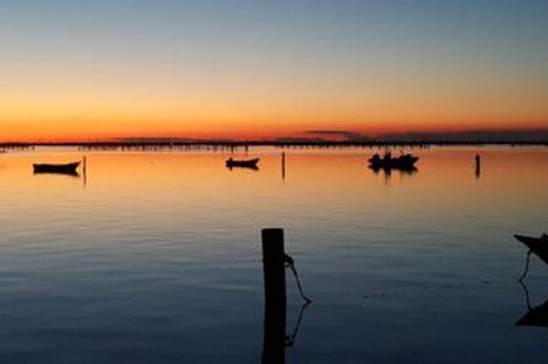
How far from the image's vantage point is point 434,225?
3763 cm

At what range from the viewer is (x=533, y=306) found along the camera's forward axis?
20325 millimetres

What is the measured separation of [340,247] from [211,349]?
1531 cm

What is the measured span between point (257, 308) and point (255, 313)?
518 mm

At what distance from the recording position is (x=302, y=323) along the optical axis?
1819cm

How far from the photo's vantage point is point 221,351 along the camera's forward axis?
1558cm

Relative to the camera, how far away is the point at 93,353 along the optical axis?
15363 millimetres

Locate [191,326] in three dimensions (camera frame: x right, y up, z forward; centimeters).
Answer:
(-188, -328, 1748)

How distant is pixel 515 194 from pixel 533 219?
15783 millimetres

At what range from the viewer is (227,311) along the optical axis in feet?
62.4

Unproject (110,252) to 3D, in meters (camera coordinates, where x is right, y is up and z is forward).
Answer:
(-6.16, -2.65, 28.78)

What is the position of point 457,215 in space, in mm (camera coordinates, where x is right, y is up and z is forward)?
(9881, -1819, 41889)

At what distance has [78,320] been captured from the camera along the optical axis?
1806 centimetres

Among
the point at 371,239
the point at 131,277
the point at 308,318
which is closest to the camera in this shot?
the point at 308,318

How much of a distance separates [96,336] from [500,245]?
19264mm

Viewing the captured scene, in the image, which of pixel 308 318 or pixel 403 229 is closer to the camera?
pixel 308 318

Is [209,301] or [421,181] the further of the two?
[421,181]

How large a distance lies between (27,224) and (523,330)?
2697 centimetres

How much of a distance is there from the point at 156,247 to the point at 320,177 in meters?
50.2

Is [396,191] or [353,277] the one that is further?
[396,191]

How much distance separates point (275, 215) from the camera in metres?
42.4

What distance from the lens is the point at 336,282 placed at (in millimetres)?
23419

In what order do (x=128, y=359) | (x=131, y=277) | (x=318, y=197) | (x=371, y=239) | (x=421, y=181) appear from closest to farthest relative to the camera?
(x=128, y=359) < (x=131, y=277) < (x=371, y=239) < (x=318, y=197) < (x=421, y=181)
